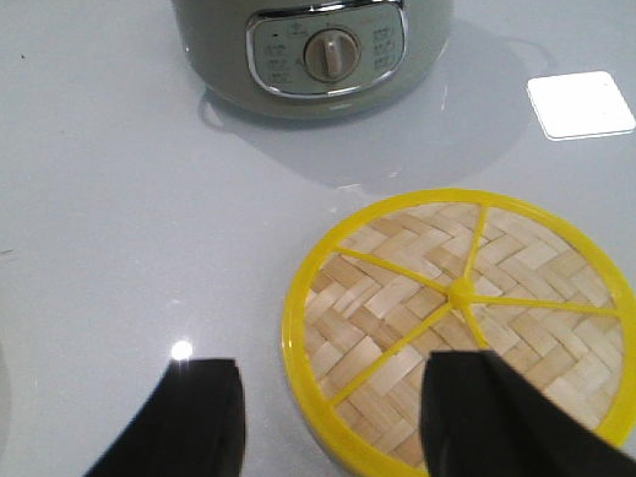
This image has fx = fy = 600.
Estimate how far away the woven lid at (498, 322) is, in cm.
38.0
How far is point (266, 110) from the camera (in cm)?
50.4
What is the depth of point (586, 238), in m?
0.409
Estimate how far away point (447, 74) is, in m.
0.563
